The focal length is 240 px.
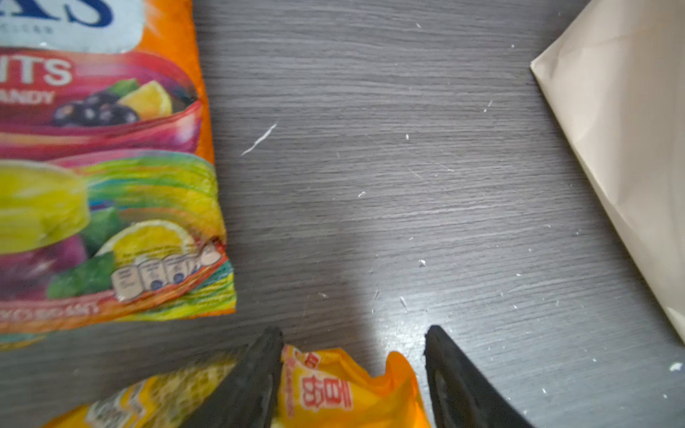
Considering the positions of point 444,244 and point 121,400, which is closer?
point 121,400

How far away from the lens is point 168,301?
0.334ft

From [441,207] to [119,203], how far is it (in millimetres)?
154

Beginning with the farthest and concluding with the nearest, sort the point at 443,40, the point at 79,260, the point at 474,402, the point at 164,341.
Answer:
the point at 443,40 > the point at 164,341 > the point at 79,260 > the point at 474,402

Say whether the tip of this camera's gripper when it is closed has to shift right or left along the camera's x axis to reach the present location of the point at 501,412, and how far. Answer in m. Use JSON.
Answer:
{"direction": "right", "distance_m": 0.037}

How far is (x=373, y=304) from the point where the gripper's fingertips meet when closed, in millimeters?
45

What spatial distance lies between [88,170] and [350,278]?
0.120m

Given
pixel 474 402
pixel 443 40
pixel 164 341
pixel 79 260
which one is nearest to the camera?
pixel 474 402

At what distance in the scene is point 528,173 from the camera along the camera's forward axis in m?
0.156

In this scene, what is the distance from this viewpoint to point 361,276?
0.137 meters

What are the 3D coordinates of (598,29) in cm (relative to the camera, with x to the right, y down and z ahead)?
(13.2, -8.8, 12.6)

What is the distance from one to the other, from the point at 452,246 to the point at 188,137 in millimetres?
149

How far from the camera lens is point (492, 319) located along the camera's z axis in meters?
0.152

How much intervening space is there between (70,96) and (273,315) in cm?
11.9

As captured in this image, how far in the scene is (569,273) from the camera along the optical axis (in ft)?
0.534

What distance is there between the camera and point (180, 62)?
102 mm

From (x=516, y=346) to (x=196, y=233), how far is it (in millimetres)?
197

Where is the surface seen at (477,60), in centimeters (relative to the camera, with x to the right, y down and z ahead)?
(8.0, -8.6, 14.9)

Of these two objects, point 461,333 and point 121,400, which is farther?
point 461,333

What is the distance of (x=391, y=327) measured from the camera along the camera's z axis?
0.460ft

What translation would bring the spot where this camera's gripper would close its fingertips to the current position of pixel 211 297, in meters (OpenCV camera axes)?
(-0.061, -0.013, 0.011)

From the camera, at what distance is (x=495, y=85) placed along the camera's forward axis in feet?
0.496

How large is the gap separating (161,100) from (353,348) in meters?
0.146

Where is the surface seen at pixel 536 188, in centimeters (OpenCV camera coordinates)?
(12.4, -1.1, 15.7)

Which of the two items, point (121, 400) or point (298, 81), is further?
point (298, 81)

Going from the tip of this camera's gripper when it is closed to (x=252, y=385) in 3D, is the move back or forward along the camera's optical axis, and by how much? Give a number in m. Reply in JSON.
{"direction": "back", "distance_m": 0.025}

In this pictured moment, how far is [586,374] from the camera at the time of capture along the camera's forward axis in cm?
16.6
